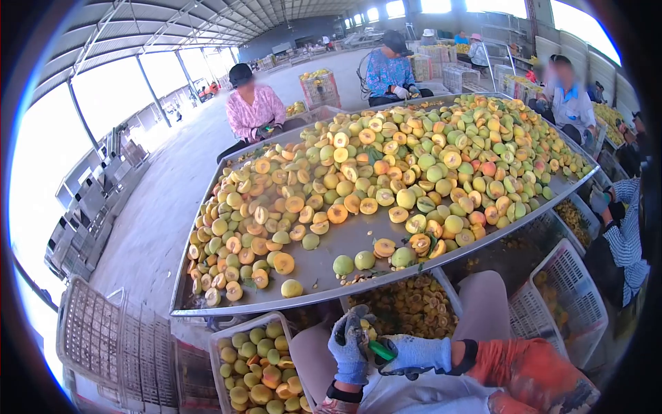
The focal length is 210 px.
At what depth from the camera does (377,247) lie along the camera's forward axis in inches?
22.88

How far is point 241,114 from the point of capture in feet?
4.447

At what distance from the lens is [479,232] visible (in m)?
0.515

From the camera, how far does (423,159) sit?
74.8 centimetres

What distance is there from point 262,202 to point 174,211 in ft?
6.508

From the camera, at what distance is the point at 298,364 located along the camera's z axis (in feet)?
1.411

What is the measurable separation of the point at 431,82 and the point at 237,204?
2.210 meters

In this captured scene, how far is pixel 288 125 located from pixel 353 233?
107.8 centimetres

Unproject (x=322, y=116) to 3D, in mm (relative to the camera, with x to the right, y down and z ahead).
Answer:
(-107, -918, 1875)

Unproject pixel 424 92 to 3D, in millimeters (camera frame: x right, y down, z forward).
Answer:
(765, -1006, 1459)

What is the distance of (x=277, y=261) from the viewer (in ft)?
2.027

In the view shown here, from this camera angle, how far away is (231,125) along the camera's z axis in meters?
1.360

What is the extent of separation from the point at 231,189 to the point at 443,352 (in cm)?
84.0

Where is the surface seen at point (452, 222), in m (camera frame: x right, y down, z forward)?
(0.345, 0.028, 0.546)

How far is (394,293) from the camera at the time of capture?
2.293 feet

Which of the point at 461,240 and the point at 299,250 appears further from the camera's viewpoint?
the point at 299,250

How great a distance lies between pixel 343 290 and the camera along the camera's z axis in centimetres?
54.8

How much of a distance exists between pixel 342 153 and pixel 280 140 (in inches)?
27.04

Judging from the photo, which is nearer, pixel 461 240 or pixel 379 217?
pixel 461 240

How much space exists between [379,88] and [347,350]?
5.666ft
